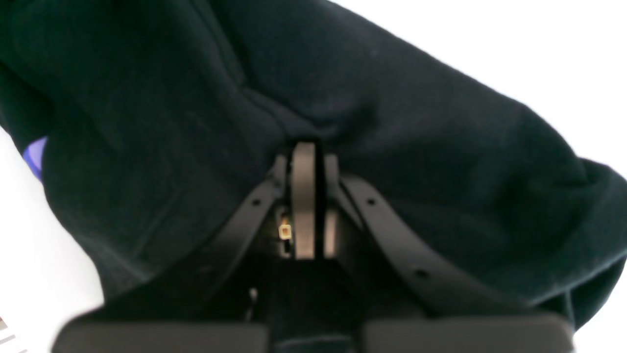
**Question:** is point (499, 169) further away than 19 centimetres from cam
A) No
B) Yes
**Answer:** A

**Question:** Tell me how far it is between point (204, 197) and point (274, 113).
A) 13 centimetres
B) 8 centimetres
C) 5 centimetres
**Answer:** C

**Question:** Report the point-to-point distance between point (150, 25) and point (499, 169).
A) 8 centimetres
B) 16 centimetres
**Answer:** B

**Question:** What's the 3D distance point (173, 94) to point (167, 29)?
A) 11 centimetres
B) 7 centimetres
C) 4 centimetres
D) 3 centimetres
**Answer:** D

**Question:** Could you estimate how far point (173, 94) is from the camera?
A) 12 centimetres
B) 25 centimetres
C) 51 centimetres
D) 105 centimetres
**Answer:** A

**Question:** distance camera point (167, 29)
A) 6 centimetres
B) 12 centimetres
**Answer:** B

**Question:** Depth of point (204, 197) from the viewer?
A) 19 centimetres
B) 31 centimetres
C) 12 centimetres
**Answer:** C

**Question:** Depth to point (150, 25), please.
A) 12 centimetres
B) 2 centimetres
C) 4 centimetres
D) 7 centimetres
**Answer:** A

